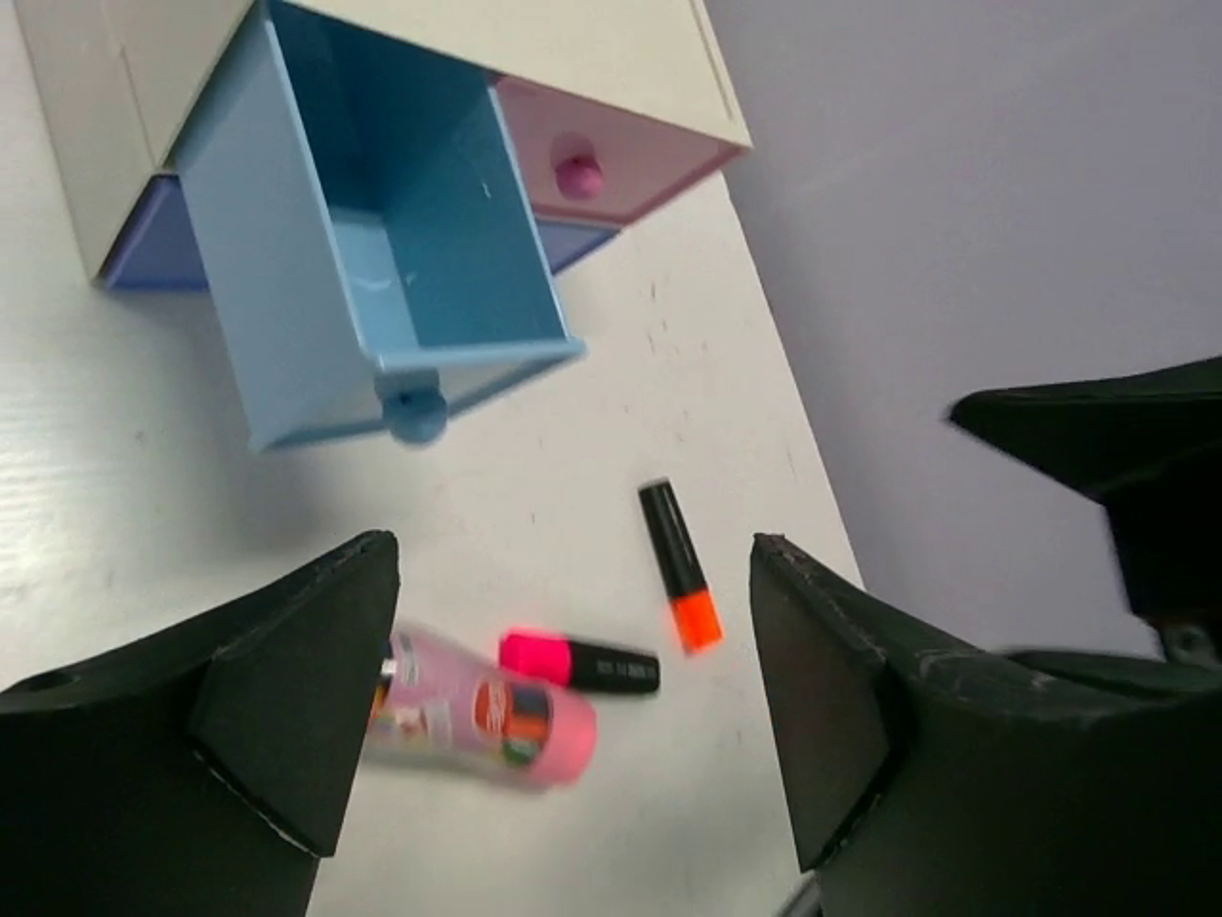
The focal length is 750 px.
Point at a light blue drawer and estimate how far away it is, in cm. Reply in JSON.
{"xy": [379, 277], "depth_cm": 26.9}
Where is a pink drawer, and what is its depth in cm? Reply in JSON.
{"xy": [600, 163], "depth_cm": 31.3}
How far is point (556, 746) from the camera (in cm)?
32.7
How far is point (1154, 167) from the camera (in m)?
0.517
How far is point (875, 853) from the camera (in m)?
0.082
